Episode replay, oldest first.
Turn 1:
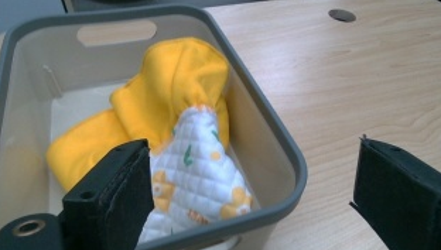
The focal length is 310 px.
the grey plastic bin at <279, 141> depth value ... 9 inches
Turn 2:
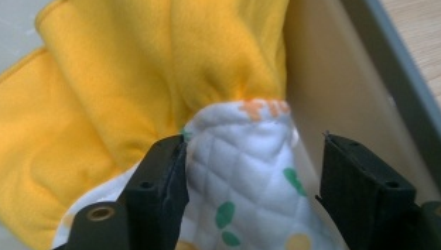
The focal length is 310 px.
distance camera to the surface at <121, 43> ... 5 inches
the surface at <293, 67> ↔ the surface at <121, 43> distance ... 3 inches
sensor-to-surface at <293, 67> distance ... 6 inches
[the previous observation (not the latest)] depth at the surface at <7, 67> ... 10 inches
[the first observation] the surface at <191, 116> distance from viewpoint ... 9 inches
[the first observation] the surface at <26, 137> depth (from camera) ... 10 inches
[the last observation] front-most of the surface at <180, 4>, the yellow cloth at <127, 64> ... the surface at <180, 4>
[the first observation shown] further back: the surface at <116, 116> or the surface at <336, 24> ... the surface at <336, 24>
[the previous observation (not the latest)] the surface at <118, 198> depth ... 3 inches
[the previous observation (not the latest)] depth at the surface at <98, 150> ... 10 inches
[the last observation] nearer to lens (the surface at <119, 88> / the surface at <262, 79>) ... the surface at <262, 79>
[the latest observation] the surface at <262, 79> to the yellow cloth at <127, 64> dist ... 2 inches
